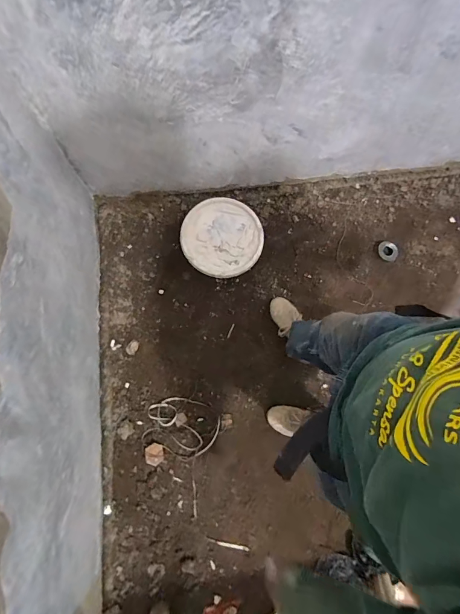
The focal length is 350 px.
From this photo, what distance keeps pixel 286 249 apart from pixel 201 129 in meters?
0.596

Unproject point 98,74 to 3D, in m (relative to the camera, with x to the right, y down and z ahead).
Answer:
(-0.329, -0.581, 0.856)

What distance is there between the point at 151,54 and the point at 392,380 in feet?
2.898

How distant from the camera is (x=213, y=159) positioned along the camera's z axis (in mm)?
1217

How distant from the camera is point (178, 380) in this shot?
135.4 centimetres

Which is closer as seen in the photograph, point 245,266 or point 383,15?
point 383,15

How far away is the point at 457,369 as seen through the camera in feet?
1.049

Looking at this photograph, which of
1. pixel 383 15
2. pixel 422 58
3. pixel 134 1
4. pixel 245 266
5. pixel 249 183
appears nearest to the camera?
pixel 134 1

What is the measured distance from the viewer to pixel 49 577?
2.695 ft

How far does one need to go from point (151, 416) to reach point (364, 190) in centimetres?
126.5

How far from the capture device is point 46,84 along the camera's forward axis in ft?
2.825

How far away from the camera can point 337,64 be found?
35.23 inches

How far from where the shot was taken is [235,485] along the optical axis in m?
1.251

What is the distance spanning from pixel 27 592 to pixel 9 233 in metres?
0.727

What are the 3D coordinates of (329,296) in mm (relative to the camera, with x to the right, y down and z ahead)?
(402, -46, 1418)

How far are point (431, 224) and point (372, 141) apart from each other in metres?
0.507

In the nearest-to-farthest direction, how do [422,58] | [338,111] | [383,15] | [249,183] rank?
[383,15] < [422,58] < [338,111] < [249,183]

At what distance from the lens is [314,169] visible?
134.7cm

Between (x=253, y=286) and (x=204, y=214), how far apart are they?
348mm

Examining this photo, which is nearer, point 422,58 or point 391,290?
point 422,58

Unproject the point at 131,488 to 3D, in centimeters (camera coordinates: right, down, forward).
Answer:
(-33.2, 60.6, 122.6)

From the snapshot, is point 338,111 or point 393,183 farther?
point 393,183

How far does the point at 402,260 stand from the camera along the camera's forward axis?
1458 mm
